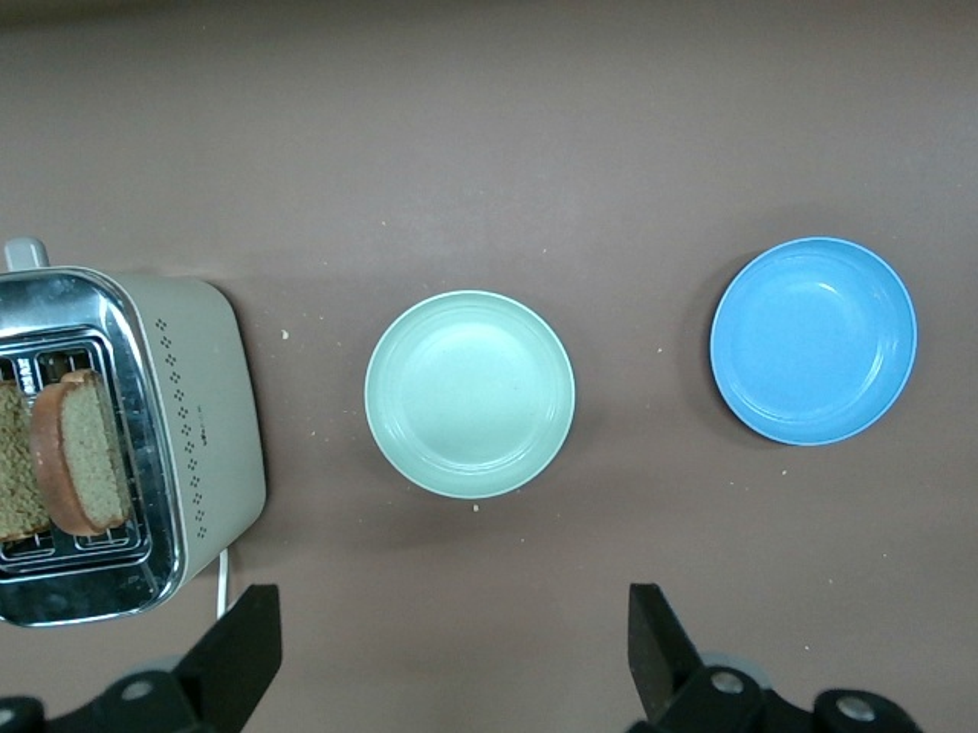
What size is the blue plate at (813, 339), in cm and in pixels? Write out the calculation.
Actual size ~ 19.8 cm
Opposite edges: (813, 237), (813, 443)
Apparent size = 443 - 237 = 206 px
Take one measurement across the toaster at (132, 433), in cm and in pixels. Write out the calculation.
Actual size ~ 24.4 cm
Opposite edges: (132, 275), (132, 614)
Apparent size = 614 - 275 = 339 px
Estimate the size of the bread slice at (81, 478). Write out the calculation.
Actual size ~ 10.3 cm
Opposite edges: (61, 380), (93, 535)
Apparent size = sqrt((93 - 61)**2 + (535 - 380)**2) = 158 px
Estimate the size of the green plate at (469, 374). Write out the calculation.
Actual size ~ 20.0 cm
Opposite edges: (469, 290), (469, 498)
Apparent size = 498 - 290 = 208 px
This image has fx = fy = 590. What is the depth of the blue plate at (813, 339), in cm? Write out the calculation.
Distance from the camera = focal length * actual size / apparent size = 590 * 19.8 / 206 = 56.7 cm
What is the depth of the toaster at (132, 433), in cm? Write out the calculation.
Distance from the camera = focal length * actual size / apparent size = 590 * 24.4 / 339 = 42.5 cm
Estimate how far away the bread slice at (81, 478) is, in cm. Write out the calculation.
Distance from the camera = focal length * actual size / apparent size = 590 * 10.3 / 158 = 38.5 cm
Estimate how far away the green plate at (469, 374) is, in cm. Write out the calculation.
Distance from the camera = focal length * actual size / apparent size = 590 * 20.0 / 208 = 56.7 cm
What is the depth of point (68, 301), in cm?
39.3
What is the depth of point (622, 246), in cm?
57.2
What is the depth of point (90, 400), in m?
0.389
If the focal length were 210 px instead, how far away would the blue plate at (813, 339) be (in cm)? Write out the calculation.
Distance from the camera = focal length * actual size / apparent size = 210 * 19.8 / 206 = 20.2 cm
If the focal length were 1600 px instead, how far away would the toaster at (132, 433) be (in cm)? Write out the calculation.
Distance from the camera = focal length * actual size / apparent size = 1600 * 24.4 / 339 = 115.2 cm
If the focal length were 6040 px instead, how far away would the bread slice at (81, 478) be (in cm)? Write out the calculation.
Distance from the camera = focal length * actual size / apparent size = 6040 * 10.3 / 158 = 393.7 cm
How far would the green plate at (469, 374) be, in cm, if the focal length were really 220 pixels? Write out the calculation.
Distance from the camera = focal length * actual size / apparent size = 220 * 20.0 / 208 = 21.2 cm
